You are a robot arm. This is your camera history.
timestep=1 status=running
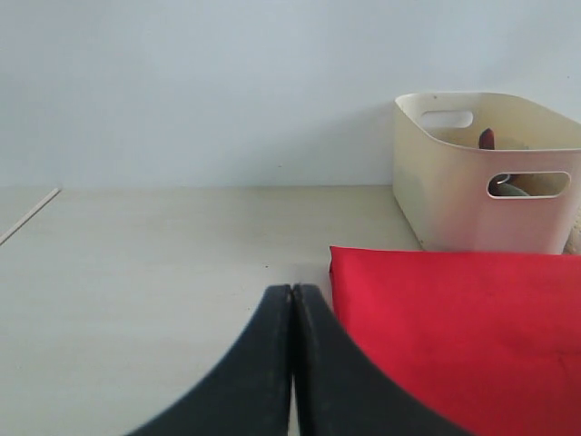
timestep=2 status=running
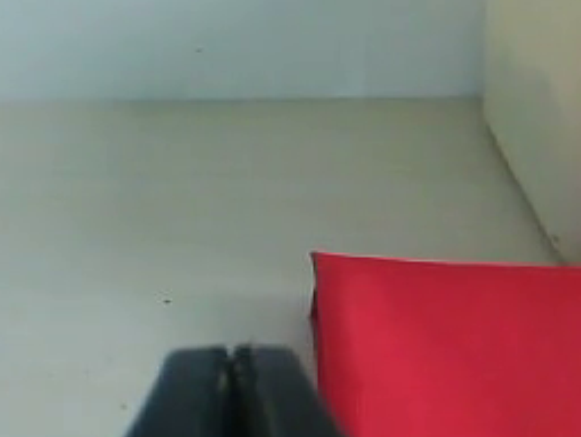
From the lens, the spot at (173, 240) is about 0.543 meters away.
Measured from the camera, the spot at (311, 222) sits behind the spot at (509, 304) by 0.105 meters.
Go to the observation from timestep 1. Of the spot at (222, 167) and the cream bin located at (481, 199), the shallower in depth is the cream bin located at (481, 199).
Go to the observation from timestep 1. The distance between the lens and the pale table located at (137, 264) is 0.514 meters.
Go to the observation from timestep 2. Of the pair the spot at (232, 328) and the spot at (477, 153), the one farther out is the spot at (477, 153).
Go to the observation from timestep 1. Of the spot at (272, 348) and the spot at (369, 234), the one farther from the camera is the spot at (369, 234).
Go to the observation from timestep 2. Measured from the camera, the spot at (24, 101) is 0.677 meters away.
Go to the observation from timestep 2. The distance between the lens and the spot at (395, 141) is 0.636 meters.
